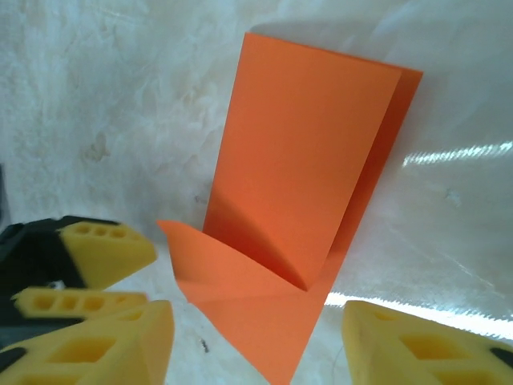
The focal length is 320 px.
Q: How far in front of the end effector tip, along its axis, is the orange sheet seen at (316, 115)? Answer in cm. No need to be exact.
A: It's 7 cm.
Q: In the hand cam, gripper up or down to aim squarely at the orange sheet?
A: Move the hand up.
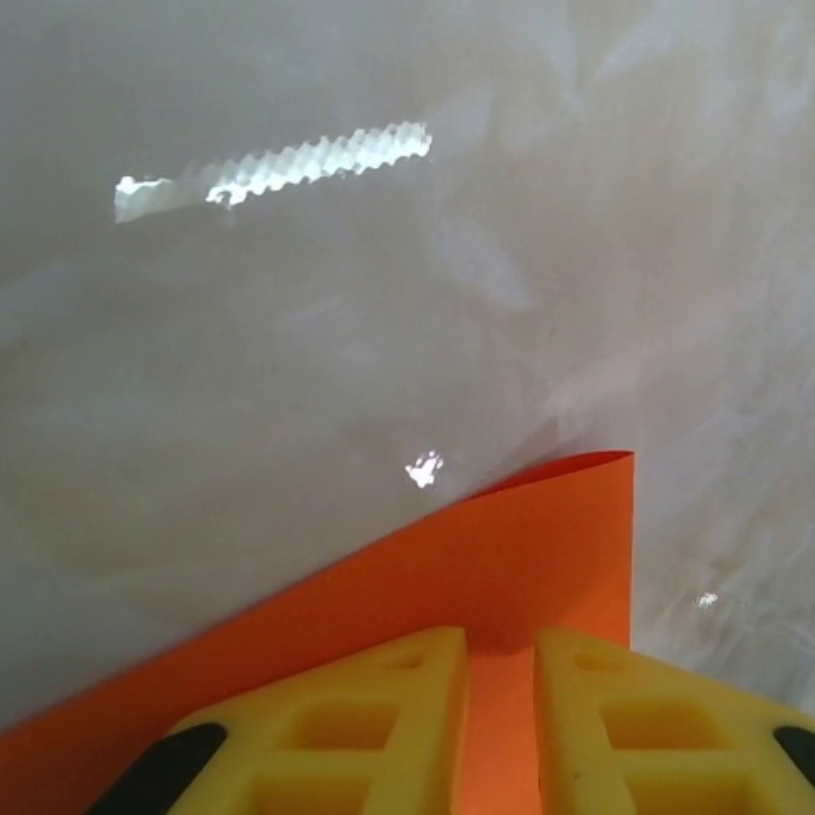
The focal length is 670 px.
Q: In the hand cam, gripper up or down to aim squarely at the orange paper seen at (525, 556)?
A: Move the hand up.
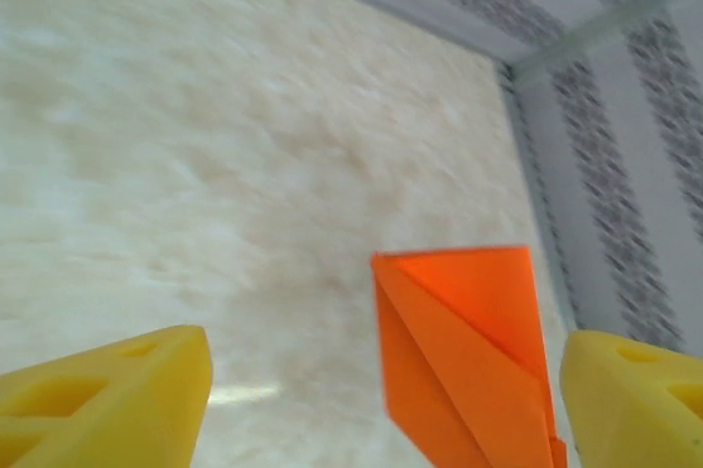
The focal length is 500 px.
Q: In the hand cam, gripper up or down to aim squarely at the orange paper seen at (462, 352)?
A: Move the hand down.
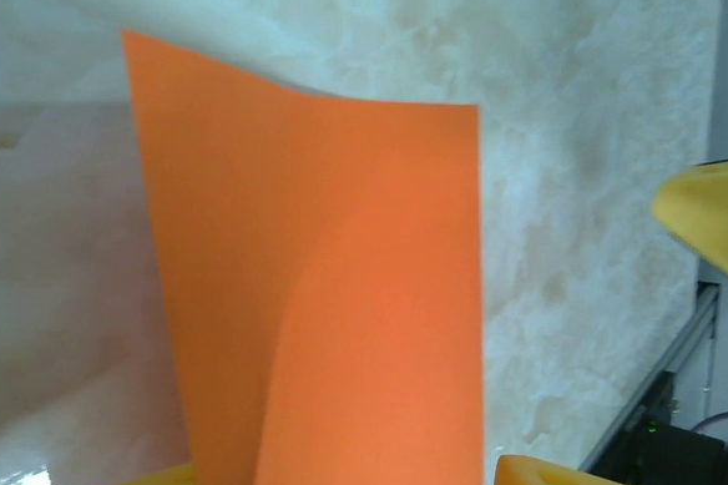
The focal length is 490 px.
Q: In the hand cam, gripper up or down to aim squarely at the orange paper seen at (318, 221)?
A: Move the hand up.
